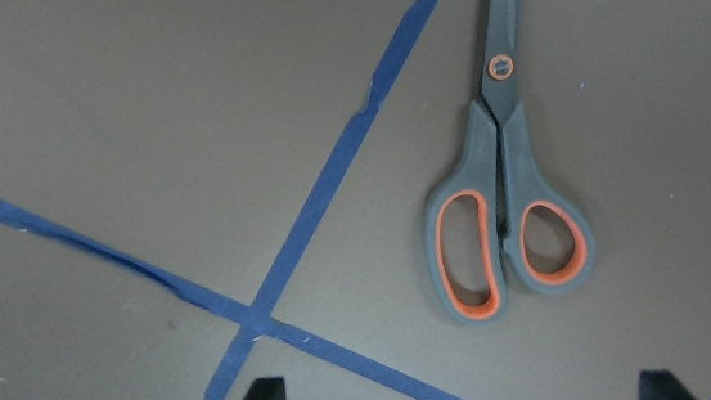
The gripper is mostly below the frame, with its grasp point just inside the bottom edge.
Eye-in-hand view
Q1. Please estimate the fingertips' distance from the handle at pixel (x=472, y=179). Use millimeters. Just the number.
A1. 122

